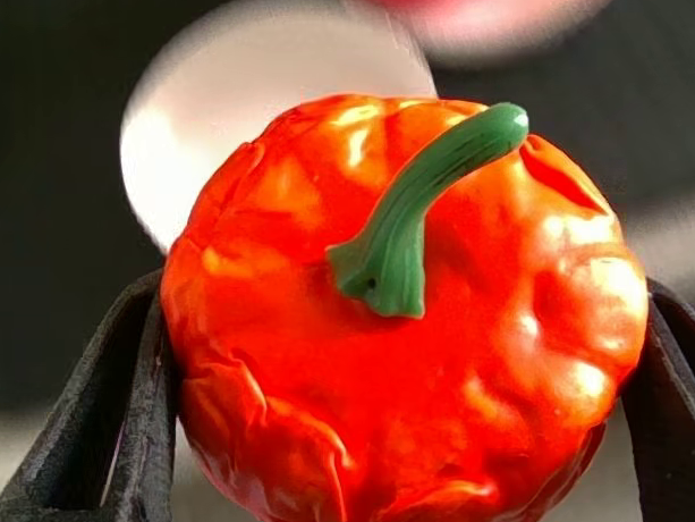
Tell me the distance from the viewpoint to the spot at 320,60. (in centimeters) Depth: 26.2cm.
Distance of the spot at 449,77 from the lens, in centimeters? Depth: 25.7cm.
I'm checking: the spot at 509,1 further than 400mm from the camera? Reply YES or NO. NO.
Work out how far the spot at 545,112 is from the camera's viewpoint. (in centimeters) It's about 24.2cm away.
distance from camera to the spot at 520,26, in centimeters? Maybe 24.9cm.
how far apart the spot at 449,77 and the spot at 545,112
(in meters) ~0.036m
